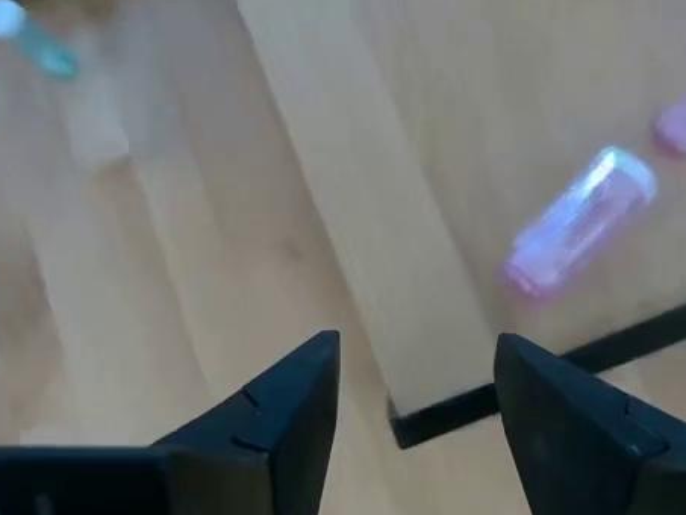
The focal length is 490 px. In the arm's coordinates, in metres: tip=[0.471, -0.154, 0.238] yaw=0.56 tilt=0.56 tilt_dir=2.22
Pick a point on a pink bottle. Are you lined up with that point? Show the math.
Pink bottle: at (611, 193)
Spot straight below the gripper: (414, 366)
Gap right in the picture: about 0.081 m
Gap up in the picture: about 0.067 m
Picture right, in the arm's axes = (cos(yaw), sin(yaw)) = (cos(0.56), sin(0.56)) = (0.847, 0.531)
Picture up, in the arm's axes = (-sin(yaw), cos(yaw)) = (-0.531, 0.847)
Move = gap right * picture right + gap up * picture up = 0.081 * (0.847, 0.531) + 0.067 * (-0.531, 0.847) = (0.033, 0.100) m
Goal = tip + move = (0.471, -0.154) + (0.033, 0.100) = (0.504, -0.054) m
Distance to move = sqrt(0.033^2 + 0.100^2) = 0.105 m
Lined up (within 0.02 m)? 0.105 >= 0.02, so no
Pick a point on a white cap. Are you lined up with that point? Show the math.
White cap: at (12, 17)
Spot straight below the gripper: (414, 366)
Gap right in the picture: about -0.269 m
Gap up in the picture: about 0.238 m
Picture right, in the arm's axes = (cos(yaw), sin(yaw)) = (cos(0.56), sin(0.56)) = (0.847, 0.531)
Picture up, in the arm's axes = (-sin(yaw), cos(yaw)) = (-0.531, 0.847)
Move = gap right * picture right + gap up * picture up = -0.269 * (0.847, 0.531) + 0.238 * (-0.531, 0.847) = (-0.354, 0.059) m
Goal = tip + move = (0.471, -0.154) + (-0.354, 0.059) = (0.117, -0.095) m
Distance to move = sqrt((-0.354)^2 + 0.059^2) = 0.359 m
Lined up (within 0.02 m)? 0.359 >= 0.02, so no
